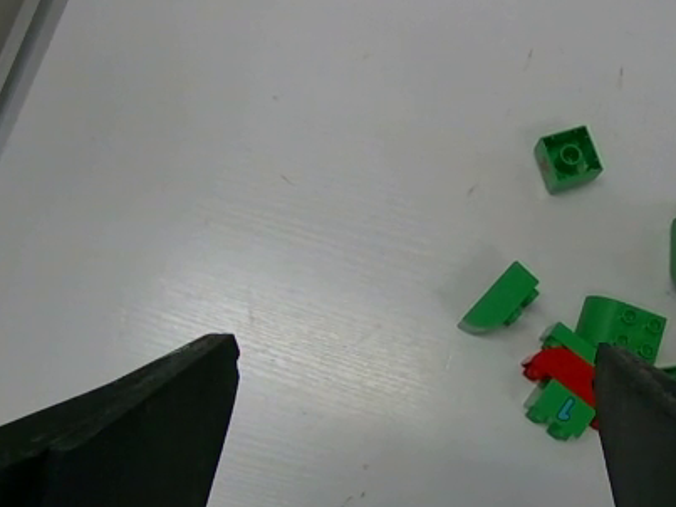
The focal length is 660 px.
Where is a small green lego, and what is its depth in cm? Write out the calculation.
Position in the image: (514, 291)
Edge pixels: (475, 333), (530, 273)
Size in pixels = √((530 − 475)² + (333 − 273)²) = 81 px
Real size ≈ 4.7 cm
Distance from the camera = focal length × real size / size in pixels = 660 × 4.7 / 81 = 38.3 cm
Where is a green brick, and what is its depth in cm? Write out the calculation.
Position in the image: (611, 321)
Edge pixels: (580, 313), (660, 340)
Size in pixels = √((660 − 580)² + (340 − 313)²) = 84 px
Real size ≈ 4.9 cm
Distance from the camera = focal length × real size / size in pixels = 660 × 4.9 / 84 = 38.5 cm
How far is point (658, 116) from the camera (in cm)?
44.2
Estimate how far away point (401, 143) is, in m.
0.424
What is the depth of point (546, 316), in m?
0.409
